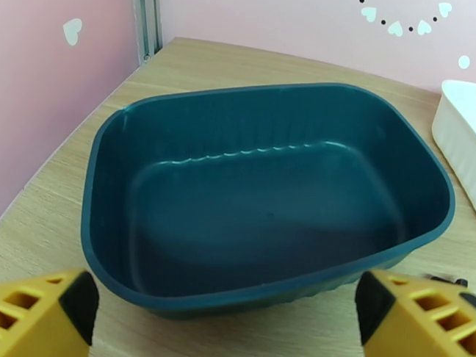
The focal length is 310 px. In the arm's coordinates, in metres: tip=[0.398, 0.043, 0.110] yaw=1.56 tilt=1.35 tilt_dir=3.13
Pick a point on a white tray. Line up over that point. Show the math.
White tray: at (474, 160)
Spot straight below the gripper: (224, 347)
Error right in the image: about 0.245 m
Error up in the image: about 0.118 m
Image right, in the arm's axes = (cos(yaw), sin(yaw)) = (cos(1.56), sin(1.56)) = (0.011, 1.000)
Image up, in the arm's axes = (-sin(yaw), cos(yaw)) = (-1.000, 0.011)
Move = error right * image right + error up * image up = 0.245 * (0.011, 1.000) + 0.118 * (-1.000, 0.011) = (-0.115, 0.246) m
Target = tip + move = (0.398, 0.043) + (-0.115, 0.246) = (0.283, 0.289) m
Distance to move = sqrt((-0.115)^2 + 0.246^2) = 0.272 m
Already lined up (within 0.02 m)? 0.272 >= 0.02, so no
